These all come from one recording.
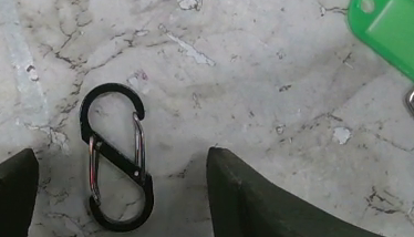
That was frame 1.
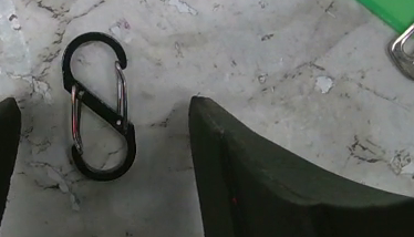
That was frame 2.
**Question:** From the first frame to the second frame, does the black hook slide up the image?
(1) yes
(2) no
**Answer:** (1) yes

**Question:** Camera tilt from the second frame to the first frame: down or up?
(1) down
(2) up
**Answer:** (2) up

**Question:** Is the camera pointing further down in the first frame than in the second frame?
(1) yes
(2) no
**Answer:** (2) no

